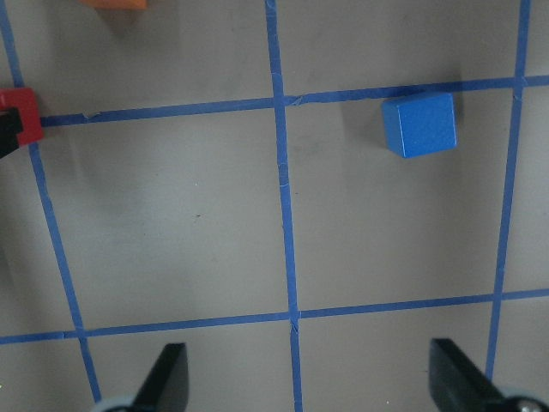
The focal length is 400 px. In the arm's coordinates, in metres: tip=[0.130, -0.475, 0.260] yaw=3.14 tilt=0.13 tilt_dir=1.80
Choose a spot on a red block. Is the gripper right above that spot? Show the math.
Red block: at (21, 99)
Going straight down, the gripper lands at: (280, 202)
Offset right in the image ≈ -0.232 m
Offset up in the image ≈ 0.110 m
Image right, in the arm's axes = (cos(yaw), sin(yaw)) = (cos(3.14), sin(3.14)) = (-1.000, 0.002)
Image up, in the arm's axes = (-sin(yaw), cos(yaw)) = (-0.002, -1.000)
Move = offset right * image right + offset up * image up = -0.232 * (-1.000, 0.002) + 0.110 * (-0.002, -1.000) = (0.232, -0.110) m
New position = tip + move = (0.130, -0.475) + (0.232, -0.110) = (0.362, -0.585) m
Distance to move = sqrt(0.232^2 + (-0.110)^2) = 0.257 m
Lined up (within 0.02 m)? 0.257 >= 0.02, so no
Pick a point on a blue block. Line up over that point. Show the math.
Blue block: at (420, 122)
Going straight down, the gripper lands at: (280, 202)
Offset right in the image ≈ 0.122 m
Offset up in the image ≈ 0.081 m
Image right, in the arm's axes = (cos(yaw), sin(yaw)) = (cos(3.14), sin(3.14)) = (-1.000, 0.002)
Image up, in the arm's axes = (-sin(yaw), cos(yaw)) = (-0.002, -1.000)
Move = offset right * image right + offset up * image up = 0.122 * (-1.000, 0.002) + 0.081 * (-0.002, -1.000) = (-0.122, -0.081) m
New position = tip + move = (0.130, -0.475) + (-0.122, -0.081) = (0.008, -0.556) m
Distance to move = sqrt((-0.122)^2 + (-0.081)^2) = 0.146 m
Lined up before moving (within 0.02 m)? 0.146 >= 0.02, so no
